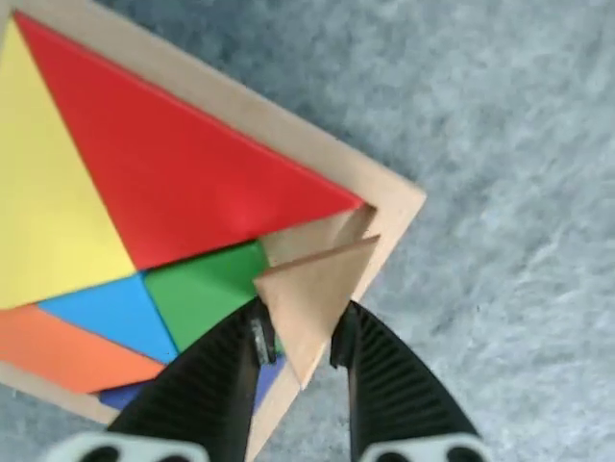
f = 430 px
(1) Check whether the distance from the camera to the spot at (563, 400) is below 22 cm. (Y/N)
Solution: Y
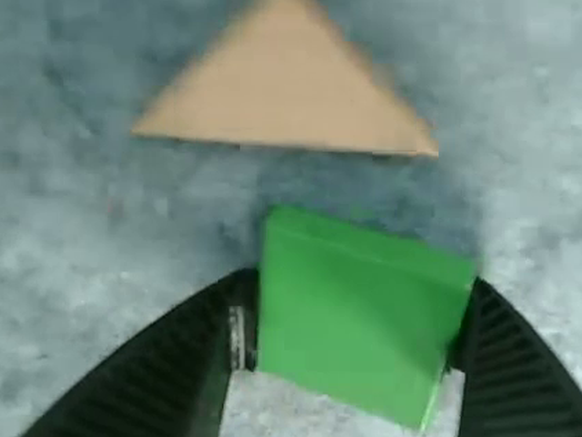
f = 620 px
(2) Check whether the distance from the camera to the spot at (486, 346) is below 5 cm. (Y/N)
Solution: N
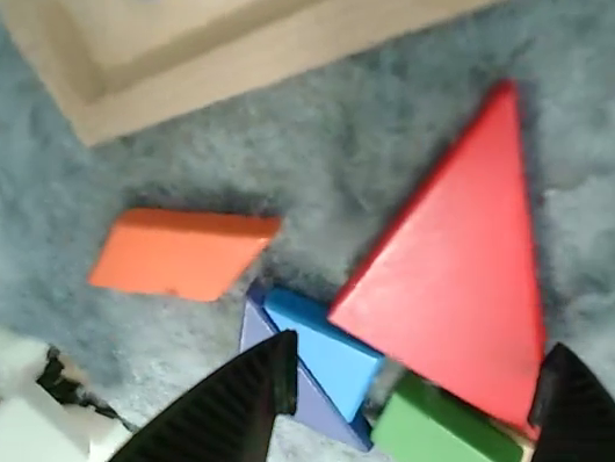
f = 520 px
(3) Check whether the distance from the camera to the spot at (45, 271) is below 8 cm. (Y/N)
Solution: N
